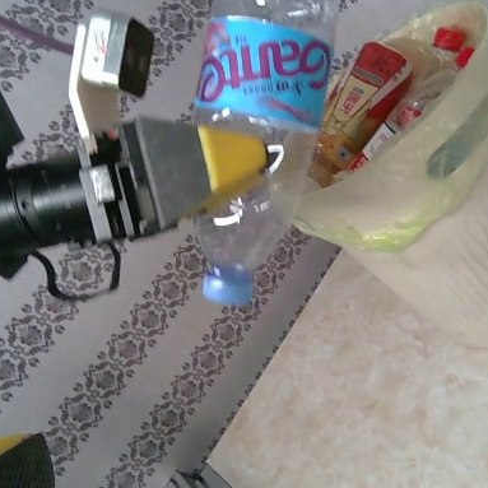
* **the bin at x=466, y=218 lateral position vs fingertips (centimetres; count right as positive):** 15.3
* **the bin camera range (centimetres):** 43.7
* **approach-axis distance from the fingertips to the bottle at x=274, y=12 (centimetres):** 23.6
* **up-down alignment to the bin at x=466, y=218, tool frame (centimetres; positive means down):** 7.8
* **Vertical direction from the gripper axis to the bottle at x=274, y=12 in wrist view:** up
